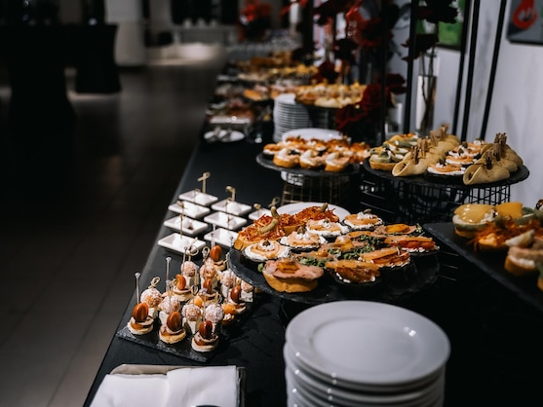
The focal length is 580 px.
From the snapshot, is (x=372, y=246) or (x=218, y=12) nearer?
(x=372, y=246)

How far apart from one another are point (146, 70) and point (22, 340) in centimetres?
1178

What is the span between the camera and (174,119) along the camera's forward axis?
7839 millimetres

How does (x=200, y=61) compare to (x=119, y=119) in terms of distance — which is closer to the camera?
(x=119, y=119)

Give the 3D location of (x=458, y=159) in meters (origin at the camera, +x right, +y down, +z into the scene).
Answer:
(0.51, -0.12, 1.59)

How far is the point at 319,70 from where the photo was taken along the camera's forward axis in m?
3.22

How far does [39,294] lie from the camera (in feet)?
10.0

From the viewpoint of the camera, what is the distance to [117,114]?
27.2ft

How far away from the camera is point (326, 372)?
866mm

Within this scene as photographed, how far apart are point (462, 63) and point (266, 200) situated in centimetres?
88

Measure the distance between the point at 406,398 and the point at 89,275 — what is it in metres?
2.72

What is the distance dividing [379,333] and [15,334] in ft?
7.28

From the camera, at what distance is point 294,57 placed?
4.69 meters

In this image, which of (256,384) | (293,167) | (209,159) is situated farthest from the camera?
(209,159)

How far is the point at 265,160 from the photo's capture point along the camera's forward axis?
206 centimetres

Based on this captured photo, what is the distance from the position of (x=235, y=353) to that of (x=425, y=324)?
1.51 feet

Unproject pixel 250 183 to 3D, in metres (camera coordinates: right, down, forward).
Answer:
(-0.09, -0.09, 2.53)

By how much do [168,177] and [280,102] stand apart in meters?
2.39

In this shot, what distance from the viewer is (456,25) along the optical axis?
314 centimetres

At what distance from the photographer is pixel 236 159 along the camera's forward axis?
2.91m

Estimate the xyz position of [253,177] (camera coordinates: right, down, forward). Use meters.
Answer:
(-0.08, -0.12, 2.62)

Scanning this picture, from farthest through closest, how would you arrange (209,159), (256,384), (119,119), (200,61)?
(200,61) > (119,119) > (209,159) > (256,384)

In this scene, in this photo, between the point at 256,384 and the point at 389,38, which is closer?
the point at 256,384
